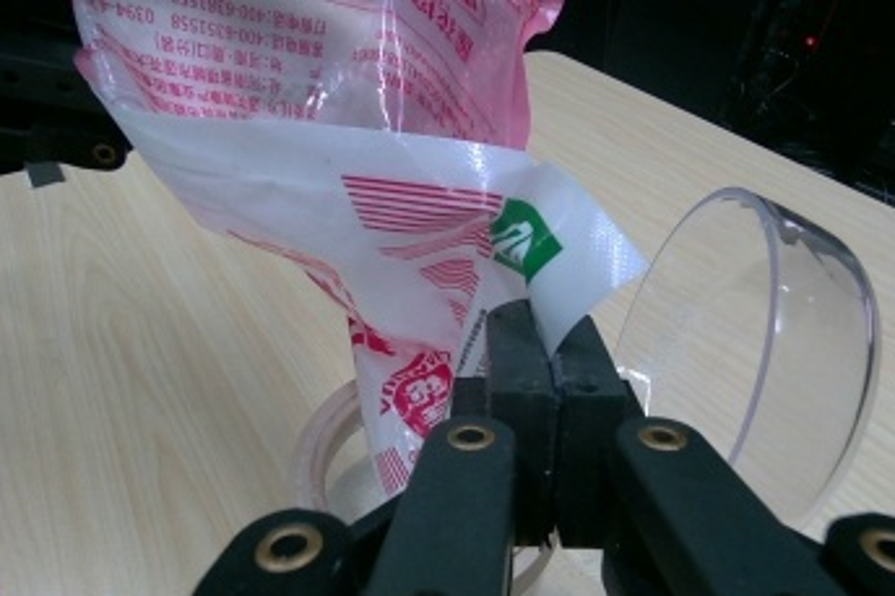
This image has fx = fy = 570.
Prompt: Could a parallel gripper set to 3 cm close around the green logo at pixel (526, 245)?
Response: Yes.

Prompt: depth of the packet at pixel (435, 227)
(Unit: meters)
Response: The camera is 0.106 m from the packet at pixel (435, 227).

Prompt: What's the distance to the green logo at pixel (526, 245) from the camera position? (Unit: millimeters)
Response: Somewhere near 95 mm.

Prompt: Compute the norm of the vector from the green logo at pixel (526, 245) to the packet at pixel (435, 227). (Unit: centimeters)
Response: Just about 2.0 cm.

